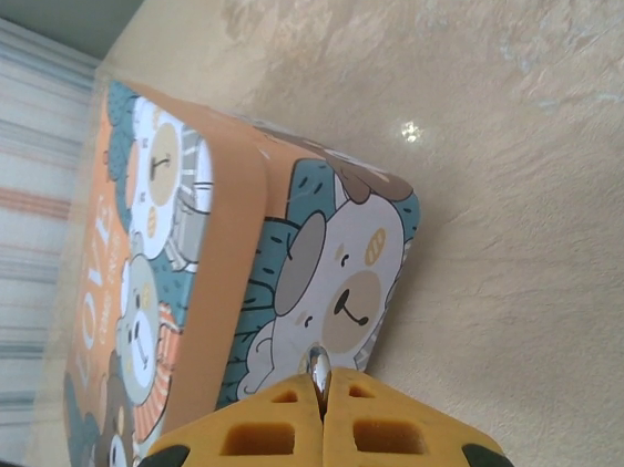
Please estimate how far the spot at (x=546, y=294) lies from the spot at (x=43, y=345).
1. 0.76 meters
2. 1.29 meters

1

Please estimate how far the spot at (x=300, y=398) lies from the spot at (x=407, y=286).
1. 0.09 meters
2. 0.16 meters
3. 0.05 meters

1

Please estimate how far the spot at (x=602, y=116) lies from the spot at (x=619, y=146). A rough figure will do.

0.01 meters

